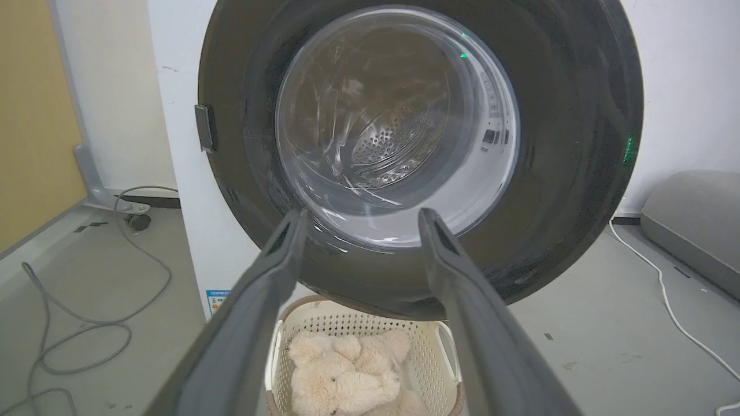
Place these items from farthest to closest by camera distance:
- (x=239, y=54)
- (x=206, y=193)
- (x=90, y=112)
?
(x=90, y=112) > (x=206, y=193) > (x=239, y=54)

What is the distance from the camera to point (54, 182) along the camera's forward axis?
2.478 feet

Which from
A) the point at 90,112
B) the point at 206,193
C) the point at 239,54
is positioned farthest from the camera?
the point at 90,112

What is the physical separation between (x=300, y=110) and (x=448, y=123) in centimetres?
24.4

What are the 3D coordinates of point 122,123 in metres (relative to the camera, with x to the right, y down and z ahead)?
(-0.777, -0.251, 0.861)

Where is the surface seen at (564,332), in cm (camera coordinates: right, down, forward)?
(52.7, 35.0, 74.3)

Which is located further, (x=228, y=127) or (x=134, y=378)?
(x=134, y=378)

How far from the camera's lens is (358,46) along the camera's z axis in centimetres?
39.9

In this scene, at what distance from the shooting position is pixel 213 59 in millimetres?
332

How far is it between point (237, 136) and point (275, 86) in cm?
8.7

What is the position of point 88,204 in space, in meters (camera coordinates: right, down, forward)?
(-0.909, 0.005, 0.878)

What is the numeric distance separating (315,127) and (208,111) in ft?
0.510

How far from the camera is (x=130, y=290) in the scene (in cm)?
69.5

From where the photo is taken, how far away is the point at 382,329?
59.4cm

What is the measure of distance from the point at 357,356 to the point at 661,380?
0.750 metres

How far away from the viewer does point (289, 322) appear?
20.31 inches

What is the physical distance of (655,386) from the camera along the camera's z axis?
612mm

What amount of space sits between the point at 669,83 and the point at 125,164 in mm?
1997

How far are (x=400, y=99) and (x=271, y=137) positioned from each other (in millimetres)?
212

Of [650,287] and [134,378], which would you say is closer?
[134,378]

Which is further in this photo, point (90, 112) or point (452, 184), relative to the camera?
point (90, 112)

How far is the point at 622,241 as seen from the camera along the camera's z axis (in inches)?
46.28

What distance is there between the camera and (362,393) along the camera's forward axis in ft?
1.386
